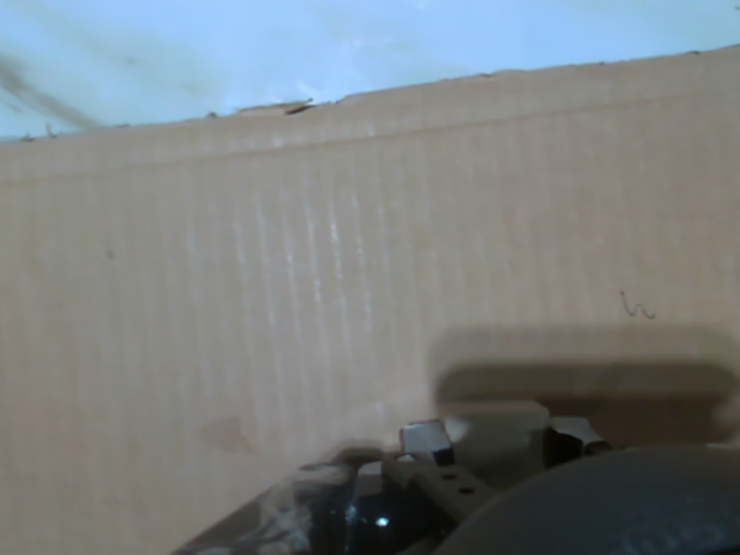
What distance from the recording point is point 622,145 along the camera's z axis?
22.9 cm

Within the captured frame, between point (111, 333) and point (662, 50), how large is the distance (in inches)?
8.04

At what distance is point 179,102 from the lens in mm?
236

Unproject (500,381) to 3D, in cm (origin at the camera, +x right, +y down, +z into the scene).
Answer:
(4.2, 3.4, 22.6)

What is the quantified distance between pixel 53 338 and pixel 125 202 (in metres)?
0.05

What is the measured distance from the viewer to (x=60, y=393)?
8.97 inches

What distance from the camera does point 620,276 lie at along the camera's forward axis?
22.7 cm

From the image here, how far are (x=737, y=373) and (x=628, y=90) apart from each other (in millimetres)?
98

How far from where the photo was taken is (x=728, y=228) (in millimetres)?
227

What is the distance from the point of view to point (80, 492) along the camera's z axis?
22.6cm

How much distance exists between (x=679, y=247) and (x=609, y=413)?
0.191 ft

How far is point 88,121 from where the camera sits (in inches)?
9.31

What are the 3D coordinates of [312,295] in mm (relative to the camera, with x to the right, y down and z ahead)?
(-19, 6, 228)

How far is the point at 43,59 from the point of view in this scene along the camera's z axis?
0.781 ft

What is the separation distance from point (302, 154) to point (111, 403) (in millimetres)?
102

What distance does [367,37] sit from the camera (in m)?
0.24

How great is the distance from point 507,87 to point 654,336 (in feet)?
0.31

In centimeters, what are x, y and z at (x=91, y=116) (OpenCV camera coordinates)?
(-9.4, -5.4, 23.7)
